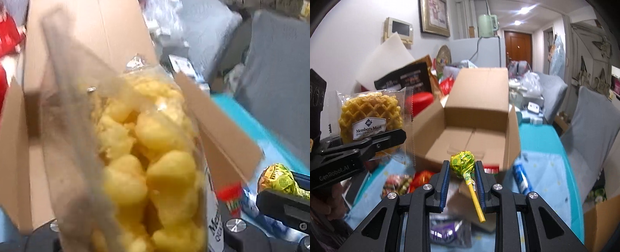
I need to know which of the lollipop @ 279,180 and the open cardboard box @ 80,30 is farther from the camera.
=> the open cardboard box
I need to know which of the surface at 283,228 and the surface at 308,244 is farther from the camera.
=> the surface at 283,228
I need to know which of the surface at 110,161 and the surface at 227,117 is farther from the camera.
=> the surface at 227,117
